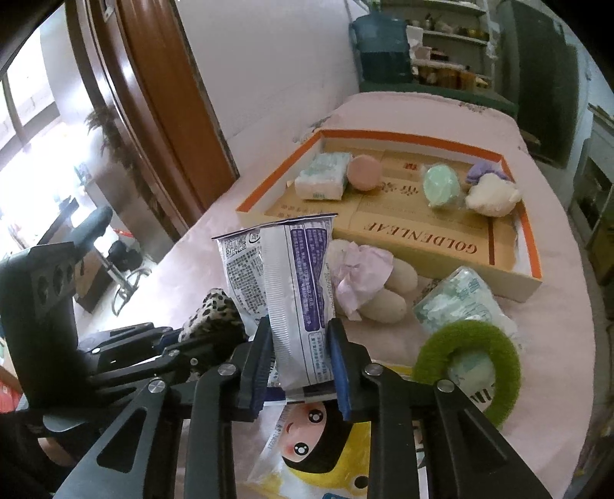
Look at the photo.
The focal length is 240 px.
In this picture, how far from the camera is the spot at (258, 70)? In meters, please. roughly 0.332 meters
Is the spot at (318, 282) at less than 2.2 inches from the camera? no
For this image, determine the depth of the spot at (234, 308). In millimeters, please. roughly 150 millimeters
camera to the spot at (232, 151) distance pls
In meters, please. roughly 0.342 meters
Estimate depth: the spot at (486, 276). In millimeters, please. roughly 141 millimeters
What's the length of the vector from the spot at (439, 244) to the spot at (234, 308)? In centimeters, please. roughly 18.4 centimeters
